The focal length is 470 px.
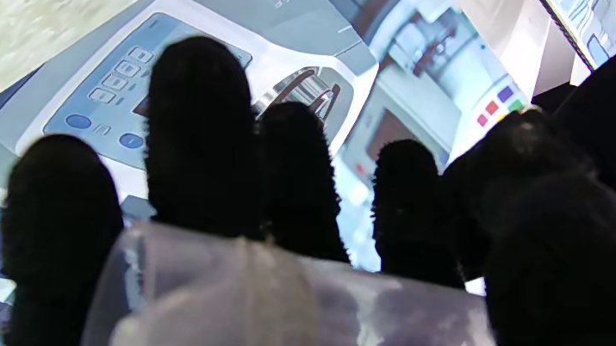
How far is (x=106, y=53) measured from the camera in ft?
2.34

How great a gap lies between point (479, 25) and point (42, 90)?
84.37 inches

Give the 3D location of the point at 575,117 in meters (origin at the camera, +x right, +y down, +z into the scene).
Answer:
(0.091, -0.019, 0.160)

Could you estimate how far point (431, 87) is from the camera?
1245 millimetres

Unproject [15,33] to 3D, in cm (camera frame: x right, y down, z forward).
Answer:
(-23.9, -11.3, 39.2)

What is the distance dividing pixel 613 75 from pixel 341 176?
75.8cm

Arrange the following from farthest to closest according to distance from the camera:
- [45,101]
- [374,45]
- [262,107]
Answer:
1. [374,45]
2. [262,107]
3. [45,101]

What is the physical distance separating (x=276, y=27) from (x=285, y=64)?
0.09 m

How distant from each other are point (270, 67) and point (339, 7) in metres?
0.33

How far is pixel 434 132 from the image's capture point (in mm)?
1173

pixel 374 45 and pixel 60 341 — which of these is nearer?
pixel 60 341

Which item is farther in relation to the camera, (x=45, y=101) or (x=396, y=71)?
(x=396, y=71)

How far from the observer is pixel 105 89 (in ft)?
2.26

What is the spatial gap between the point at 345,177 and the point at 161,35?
0.41m

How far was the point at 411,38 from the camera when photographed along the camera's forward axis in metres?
1.24

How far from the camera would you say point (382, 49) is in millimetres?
1170

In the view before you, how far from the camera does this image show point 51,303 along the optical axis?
2.91 inches

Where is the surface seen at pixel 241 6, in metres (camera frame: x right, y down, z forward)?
(-0.127, -0.318, 0.930)

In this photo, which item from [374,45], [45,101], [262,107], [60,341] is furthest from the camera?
[374,45]

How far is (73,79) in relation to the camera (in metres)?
0.67

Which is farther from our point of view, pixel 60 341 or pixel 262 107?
pixel 262 107

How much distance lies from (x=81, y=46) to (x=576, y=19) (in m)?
1.64

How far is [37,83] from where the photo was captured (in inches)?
25.02
